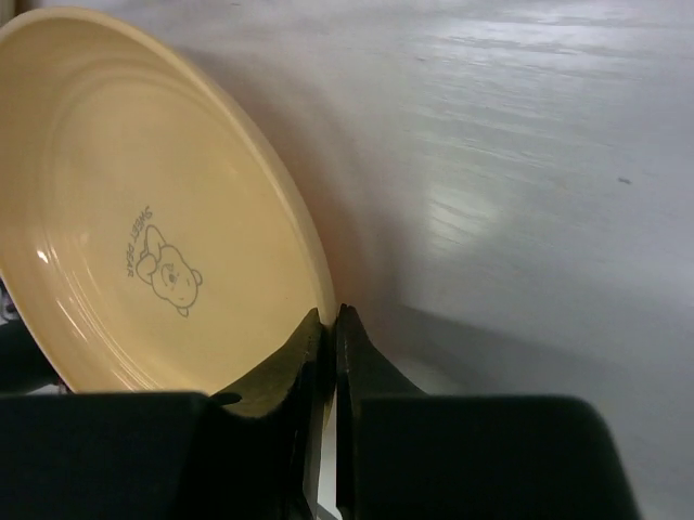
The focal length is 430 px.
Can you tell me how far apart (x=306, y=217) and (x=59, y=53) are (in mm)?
123

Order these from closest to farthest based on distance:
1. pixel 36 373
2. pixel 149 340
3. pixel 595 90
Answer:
1. pixel 595 90
2. pixel 149 340
3. pixel 36 373

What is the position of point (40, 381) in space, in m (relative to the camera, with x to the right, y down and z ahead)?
(-0.255, 0.098, 0.350)

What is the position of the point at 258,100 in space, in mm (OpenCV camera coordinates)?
(-33, -60, 156)

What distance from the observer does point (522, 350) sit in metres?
0.122

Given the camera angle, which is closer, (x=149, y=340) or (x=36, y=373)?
(x=149, y=340)

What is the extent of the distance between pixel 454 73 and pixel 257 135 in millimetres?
58

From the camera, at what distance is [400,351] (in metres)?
0.149

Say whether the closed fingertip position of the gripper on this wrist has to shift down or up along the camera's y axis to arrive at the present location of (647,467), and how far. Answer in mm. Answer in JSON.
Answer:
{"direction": "down", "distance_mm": 34}

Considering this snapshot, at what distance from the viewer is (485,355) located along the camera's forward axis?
5.09 inches

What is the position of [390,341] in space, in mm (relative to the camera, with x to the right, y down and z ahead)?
(15, 27, 150)

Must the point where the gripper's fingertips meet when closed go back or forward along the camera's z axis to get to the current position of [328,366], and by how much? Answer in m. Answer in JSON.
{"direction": "back", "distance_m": 0.052}

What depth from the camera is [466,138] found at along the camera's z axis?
0.115 meters

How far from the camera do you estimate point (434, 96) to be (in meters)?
0.117

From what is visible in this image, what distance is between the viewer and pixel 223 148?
15.2 centimetres

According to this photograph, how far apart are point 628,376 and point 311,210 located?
0.108 metres

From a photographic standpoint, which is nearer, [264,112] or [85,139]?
[264,112]

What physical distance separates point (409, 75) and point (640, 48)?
5.4 cm

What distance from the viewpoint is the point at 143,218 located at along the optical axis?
0.620 feet

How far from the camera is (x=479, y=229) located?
12.0 centimetres

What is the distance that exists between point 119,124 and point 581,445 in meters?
0.196

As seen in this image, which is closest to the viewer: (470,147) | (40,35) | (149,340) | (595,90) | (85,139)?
(595,90)

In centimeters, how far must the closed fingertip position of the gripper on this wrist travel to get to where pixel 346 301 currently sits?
1.1

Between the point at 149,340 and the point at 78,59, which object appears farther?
the point at 149,340

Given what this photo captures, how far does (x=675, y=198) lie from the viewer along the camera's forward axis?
0.301 ft

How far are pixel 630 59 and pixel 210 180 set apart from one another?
0.133 metres

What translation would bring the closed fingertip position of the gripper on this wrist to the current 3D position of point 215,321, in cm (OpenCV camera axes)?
(-5.3, 0.6, 3.6)
